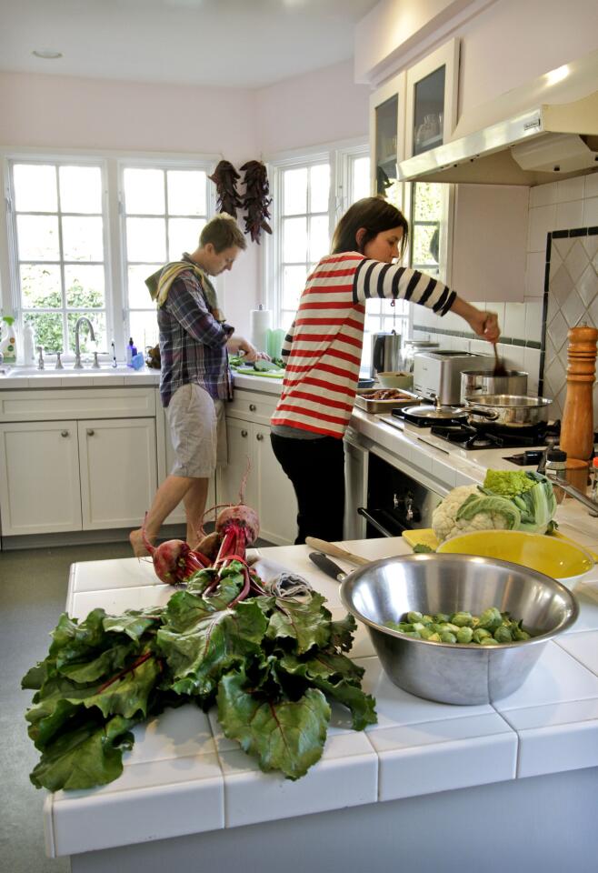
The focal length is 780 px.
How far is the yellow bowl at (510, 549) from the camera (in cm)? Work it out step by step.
Edge pixels: (453, 538), (591, 570)
True size parallel to the image plane ≈ 23.4 cm
Size in the image = √((591 - 453)² + (570 - 538)²) = 142 px
Depth = focal length · true size / size in the image = 780 · 23.4 / 142 = 128.5 cm
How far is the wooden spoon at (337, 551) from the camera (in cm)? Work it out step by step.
Edge pixels: (305, 540), (367, 564)
True size parallel to the image plane ≈ 11.9 cm
Size in the image = √((367 - 305)² + (564 - 540)²) = 66 px
Depth = focal length · true size / size in the image = 780 · 11.9 / 66 = 140.6 cm
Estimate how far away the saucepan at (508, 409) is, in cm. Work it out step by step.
Edge pixels: (465, 410), (548, 413)
True size parallel to the image plane ≈ 25.1 cm
Size in the image = √((548 - 465)² + (413 - 410)²) = 83 px
Depth = focal length · true size / size in the image = 780 · 25.1 / 83 = 235.9 cm
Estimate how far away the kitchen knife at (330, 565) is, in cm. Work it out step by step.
Edge pixels: (310, 553), (343, 579)
True size parallel to the image plane ≈ 7.3 cm
Size in the image = √((343 - 310)² + (579 - 553)²) = 42 px
Depth = focal length · true size / size in the image = 780 · 7.3 / 42 = 135.6 cm
